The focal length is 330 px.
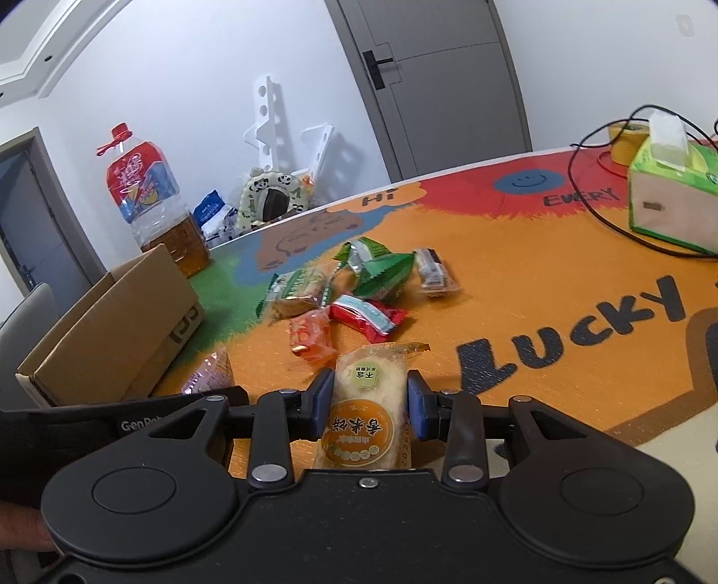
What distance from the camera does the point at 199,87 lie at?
60.84 inches

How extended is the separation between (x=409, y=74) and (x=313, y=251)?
5.295 feet

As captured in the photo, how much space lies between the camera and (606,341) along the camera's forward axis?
161mm

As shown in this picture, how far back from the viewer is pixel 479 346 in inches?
7.79

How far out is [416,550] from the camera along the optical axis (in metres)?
0.039

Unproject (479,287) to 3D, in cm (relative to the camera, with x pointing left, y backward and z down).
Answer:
(-8.4, -24.4, -0.7)

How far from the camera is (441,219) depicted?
0.359m

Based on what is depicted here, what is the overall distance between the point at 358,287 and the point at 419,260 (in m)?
0.054

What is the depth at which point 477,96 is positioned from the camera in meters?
1.545

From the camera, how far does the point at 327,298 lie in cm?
27.7

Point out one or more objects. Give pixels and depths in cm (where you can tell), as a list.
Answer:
- purple snack packet (211,373): 20.0 cm
- small dark packet (433,270): 24.3 cm
- pale rice cake packet (368,404): 12.1 cm
- cardboard box (117,333): 23.5 cm
- tissue box (673,198)

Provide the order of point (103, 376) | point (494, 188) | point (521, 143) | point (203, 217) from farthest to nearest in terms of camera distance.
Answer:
point (203, 217) > point (521, 143) > point (494, 188) > point (103, 376)

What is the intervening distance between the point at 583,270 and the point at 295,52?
1.892m

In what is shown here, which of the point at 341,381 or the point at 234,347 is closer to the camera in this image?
the point at 341,381

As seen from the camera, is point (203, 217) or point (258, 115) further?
point (203, 217)

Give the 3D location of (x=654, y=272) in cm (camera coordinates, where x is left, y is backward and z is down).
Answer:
(-21.4, -18.2, -1.8)

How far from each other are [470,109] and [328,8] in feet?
3.203

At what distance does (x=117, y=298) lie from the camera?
24.1 centimetres
